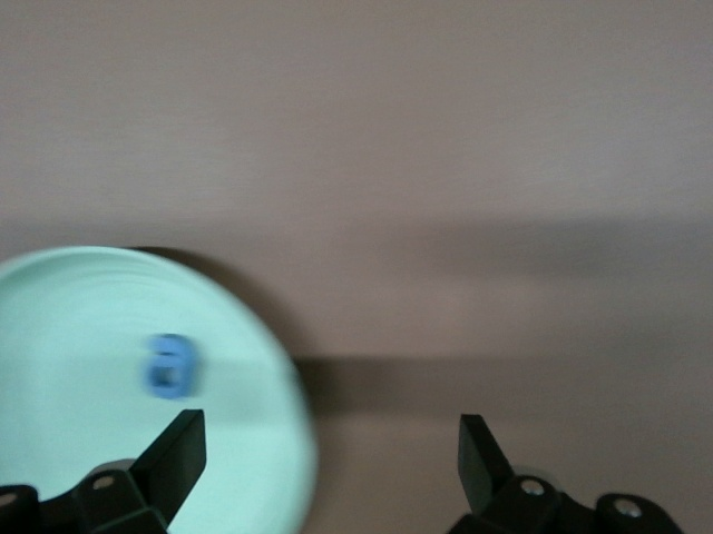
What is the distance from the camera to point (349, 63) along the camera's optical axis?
0.688 feet

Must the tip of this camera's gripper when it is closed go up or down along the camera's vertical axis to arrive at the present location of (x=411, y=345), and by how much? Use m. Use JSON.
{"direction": "up", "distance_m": 0.023}

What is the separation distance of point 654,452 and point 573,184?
0.15 m

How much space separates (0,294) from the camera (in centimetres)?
21.1

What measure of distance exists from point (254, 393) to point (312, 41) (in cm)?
18.1

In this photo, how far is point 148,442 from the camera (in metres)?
0.24

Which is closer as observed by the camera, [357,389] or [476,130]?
[476,130]

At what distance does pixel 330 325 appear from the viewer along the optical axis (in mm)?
228

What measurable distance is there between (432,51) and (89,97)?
172mm

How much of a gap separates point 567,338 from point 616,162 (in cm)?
9.3

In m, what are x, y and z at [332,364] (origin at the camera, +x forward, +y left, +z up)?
(0.231, 0.015, -0.050)

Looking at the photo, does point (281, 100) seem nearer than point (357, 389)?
Yes

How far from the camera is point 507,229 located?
0.720 feet

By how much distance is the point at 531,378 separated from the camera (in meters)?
0.23

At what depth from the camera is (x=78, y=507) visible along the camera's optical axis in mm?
96

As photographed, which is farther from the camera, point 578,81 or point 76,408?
point 76,408

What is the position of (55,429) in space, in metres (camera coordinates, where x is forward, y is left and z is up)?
(0.237, 0.169, -0.088)

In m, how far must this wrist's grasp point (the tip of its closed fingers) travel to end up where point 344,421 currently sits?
0.07

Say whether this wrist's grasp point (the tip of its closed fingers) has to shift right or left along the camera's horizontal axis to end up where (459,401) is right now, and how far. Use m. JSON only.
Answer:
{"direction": "right", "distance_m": 0.064}

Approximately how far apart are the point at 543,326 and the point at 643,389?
66 mm

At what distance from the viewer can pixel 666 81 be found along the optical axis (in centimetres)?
20.7

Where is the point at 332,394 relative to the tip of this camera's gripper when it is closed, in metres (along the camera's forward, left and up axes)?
(0.069, 0.005, -0.004)

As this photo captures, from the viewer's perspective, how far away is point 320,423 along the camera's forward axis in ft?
0.78

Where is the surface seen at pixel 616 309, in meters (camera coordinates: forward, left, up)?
(0.224, -0.134, -0.020)

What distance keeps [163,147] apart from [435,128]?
5.39 inches
